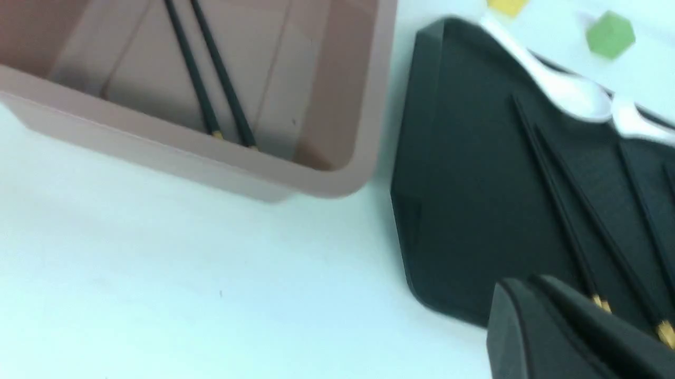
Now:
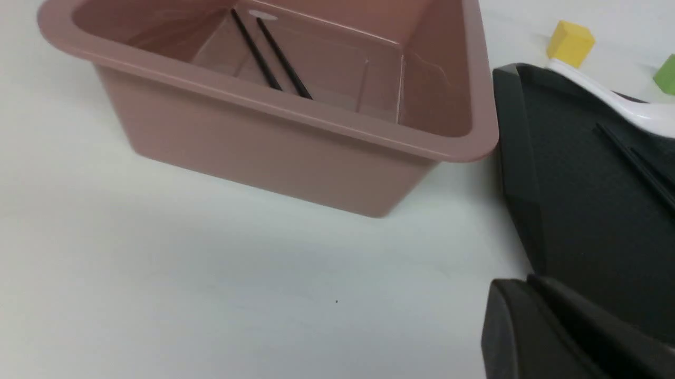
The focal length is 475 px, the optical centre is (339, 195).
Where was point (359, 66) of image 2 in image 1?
[281, 11]
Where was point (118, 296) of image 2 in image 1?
[8, 292]
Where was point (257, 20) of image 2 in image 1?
out of view
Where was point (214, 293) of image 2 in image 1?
[101, 287]
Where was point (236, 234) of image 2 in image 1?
[127, 223]
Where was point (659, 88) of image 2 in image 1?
[588, 46]
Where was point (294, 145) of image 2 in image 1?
[180, 155]
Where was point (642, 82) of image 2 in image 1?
[573, 37]
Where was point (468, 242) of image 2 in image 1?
[353, 228]
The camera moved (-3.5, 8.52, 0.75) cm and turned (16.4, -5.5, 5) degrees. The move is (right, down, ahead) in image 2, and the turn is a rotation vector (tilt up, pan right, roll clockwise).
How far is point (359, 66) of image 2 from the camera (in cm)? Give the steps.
Match in image 1: (281, 11)
Lens distortion: small
Corrected for the turn = (281, 11) rotated by (-16.4, 5.5, -5) degrees = (320, 159)
Disparity in y = 159 − 66 = 93 px
Pixels from centre = 159 − 195 = -36 px
Depth = (focal length × move down − pixels from centre × move ahead) ÷ disparity = (475 × 8.52 − (-36) × 0.75) ÷ 93 = (4047 − (-27)) ÷ 93 = 4074 ÷ 93 = 43.8 cm
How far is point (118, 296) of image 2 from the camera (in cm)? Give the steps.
Match in image 1: (8, 292)
Lens distortion: small
Corrected for the turn = (8, 292) rotated by (-16.4, 5.5, -5) degrees = (55, 465)
Disparity in y = 465 − 296 = 169 px
Pixels from centre = 465 − 195 = 270 px
Depth = (focal length × move down − pixels from centre × move ahead) ÷ disparity = (475 × 8.52 − 270 × 0.75) ÷ 169 = (4047 − 202.5) ÷ 169 = 3844.5 ÷ 169 = 22.7 cm
